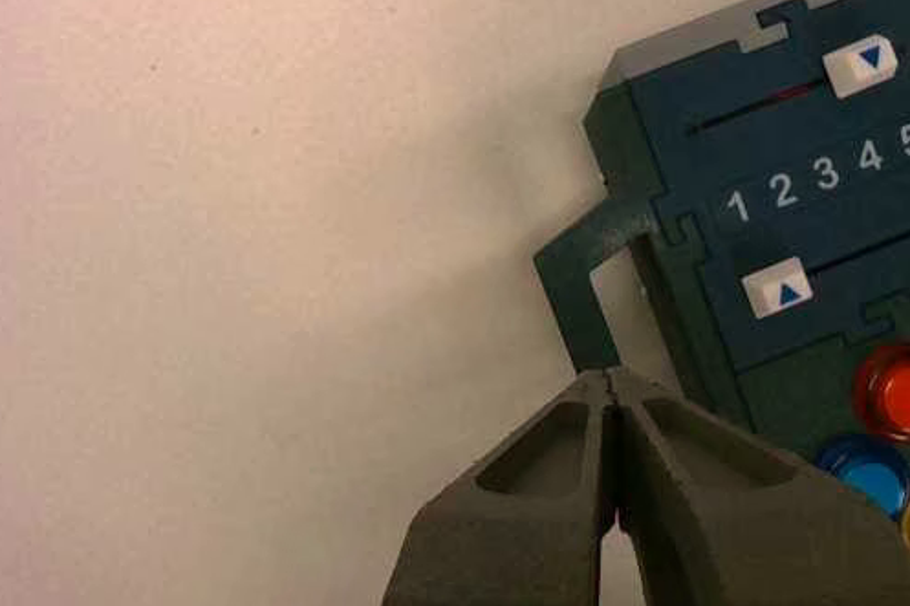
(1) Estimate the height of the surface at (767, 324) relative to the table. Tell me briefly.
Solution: Relative to the table, the height of the surface at (767, 324) is 8.6 cm.
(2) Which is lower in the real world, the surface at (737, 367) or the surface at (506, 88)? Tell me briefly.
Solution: The one that's lower is the surface at (506, 88).
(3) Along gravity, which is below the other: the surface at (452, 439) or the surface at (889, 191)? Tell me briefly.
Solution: The one that's lower is the surface at (452, 439).
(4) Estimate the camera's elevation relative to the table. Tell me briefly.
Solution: The lens's height over the table is 33.7 cm.
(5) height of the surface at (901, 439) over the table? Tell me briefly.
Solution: The surface at (901, 439) is 9.0 cm above the table.
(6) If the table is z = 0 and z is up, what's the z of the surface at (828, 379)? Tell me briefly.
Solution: The surface at (828, 379) is 8.6 cm above the table.
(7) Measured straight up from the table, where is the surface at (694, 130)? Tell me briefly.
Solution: Measured up from the table, the surface at (694, 130) is at 8.6 cm.
